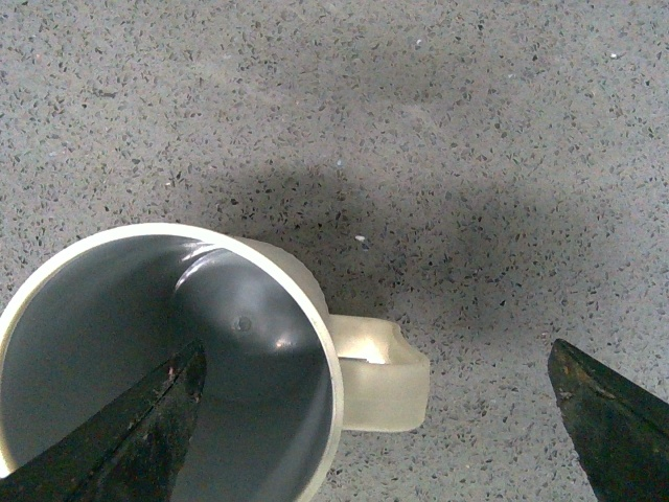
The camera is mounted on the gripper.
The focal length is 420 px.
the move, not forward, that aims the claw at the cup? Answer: left 2.4 cm, then down 6.9 cm
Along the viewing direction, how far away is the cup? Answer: 18.6 cm
